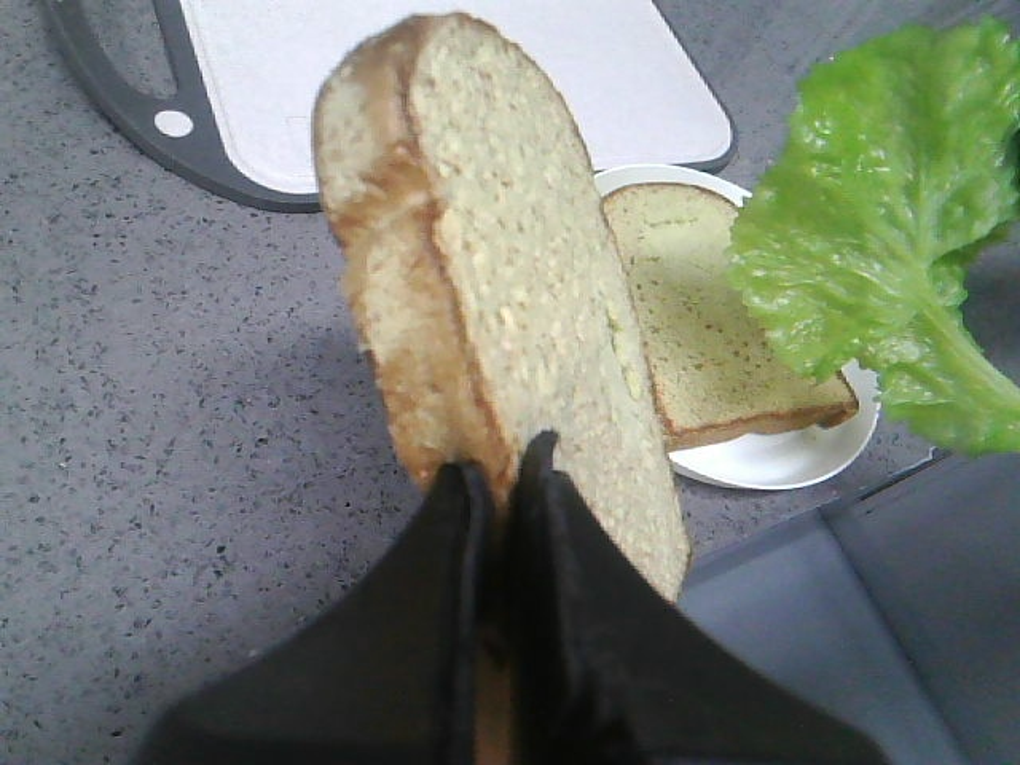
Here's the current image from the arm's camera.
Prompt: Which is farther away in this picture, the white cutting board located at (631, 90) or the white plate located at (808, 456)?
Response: the white cutting board

